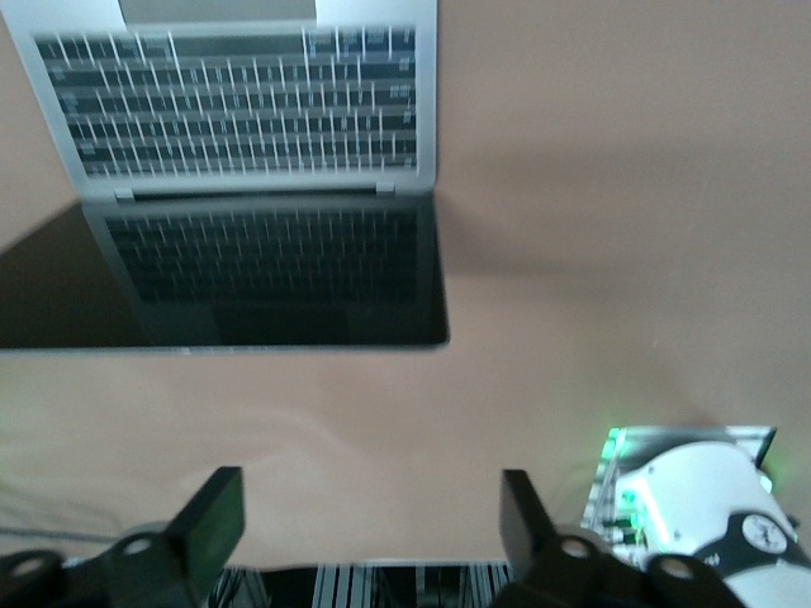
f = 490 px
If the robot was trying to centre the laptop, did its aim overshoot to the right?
Yes.

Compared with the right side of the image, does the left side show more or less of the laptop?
More.

